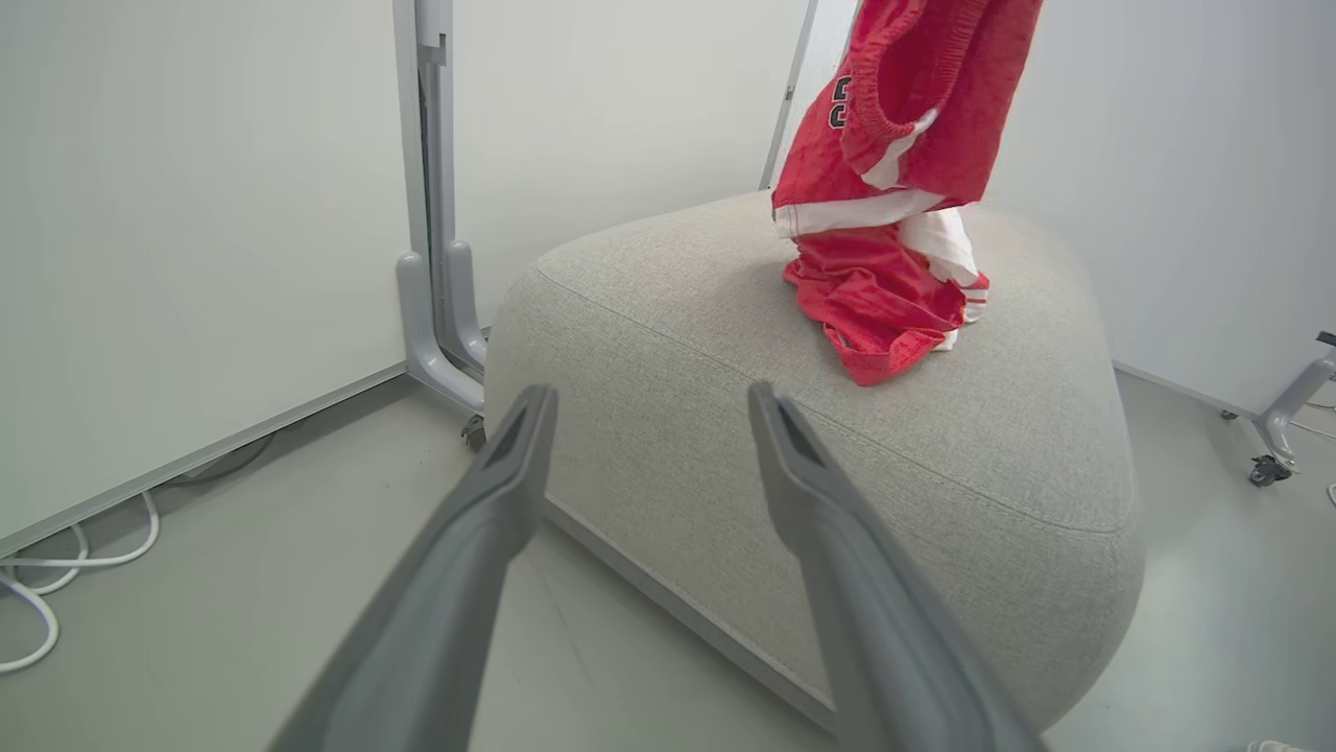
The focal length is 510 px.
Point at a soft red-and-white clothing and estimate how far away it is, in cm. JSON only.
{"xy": [892, 153], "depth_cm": 31.0}
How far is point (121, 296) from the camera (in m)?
0.438
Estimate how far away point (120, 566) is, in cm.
49.9
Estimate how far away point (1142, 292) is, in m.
1.124
